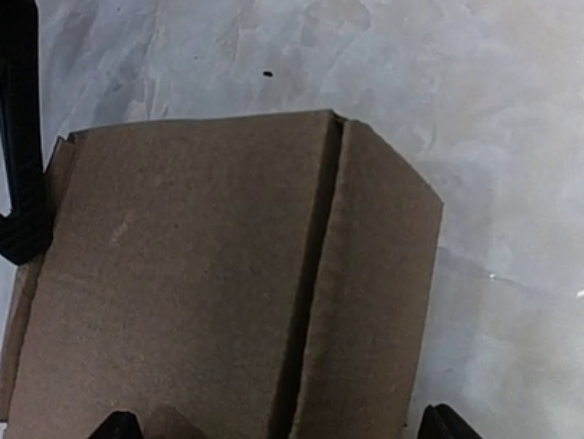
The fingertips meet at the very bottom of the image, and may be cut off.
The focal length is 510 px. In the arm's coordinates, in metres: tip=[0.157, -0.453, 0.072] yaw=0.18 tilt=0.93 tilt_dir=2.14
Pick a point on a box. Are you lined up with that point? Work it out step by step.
Box: pixel (229, 290)
Going straight down, the gripper lands at: (279, 433)
Offset right in the picture ≈ -0.008 m
Offset up in the picture ≈ 0.030 m
Picture right, in the arm's axes = (cos(yaw), sin(yaw)) = (cos(0.18), sin(0.18)) = (0.984, 0.179)
Picture up, in the arm's axes = (-sin(yaw), cos(yaw)) = (-0.179, 0.984)
Move = offset right * picture right + offset up * picture up = -0.008 * (0.984, 0.179) + 0.030 * (-0.179, 0.984) = (-0.013, 0.028) m
Goal = tip + move = (0.157, -0.453) + (-0.013, 0.028) = (0.144, -0.425) m
Length of the move = sqrt((-0.013)^2 + 0.028^2) = 0.031 m
Lined up (within 0.02 m)? 0.031 >= 0.02, so no
